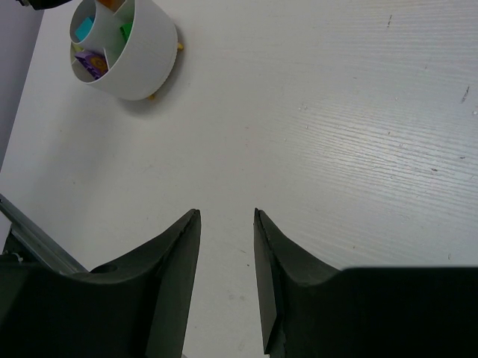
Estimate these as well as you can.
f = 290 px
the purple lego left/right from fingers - 7.6 in to the left
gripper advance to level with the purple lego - 11.5 in
